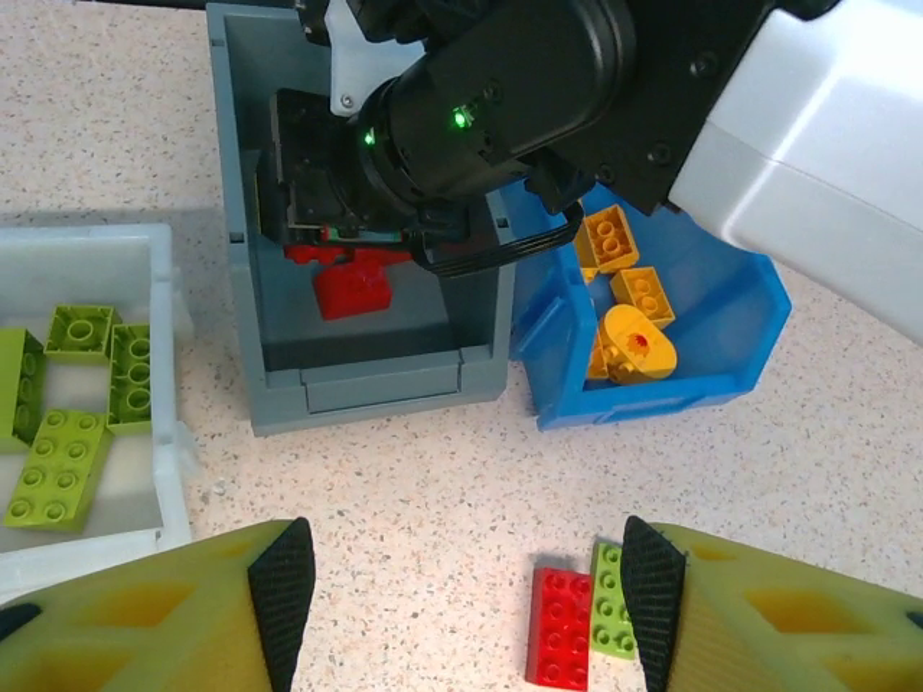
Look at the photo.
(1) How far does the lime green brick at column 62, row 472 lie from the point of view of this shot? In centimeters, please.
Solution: about 29.5 centimeters
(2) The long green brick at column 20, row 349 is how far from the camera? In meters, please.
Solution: about 0.306 meters
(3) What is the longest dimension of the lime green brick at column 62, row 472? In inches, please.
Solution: about 2.4 inches
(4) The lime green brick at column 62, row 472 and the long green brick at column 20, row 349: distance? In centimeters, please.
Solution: about 7.3 centimeters
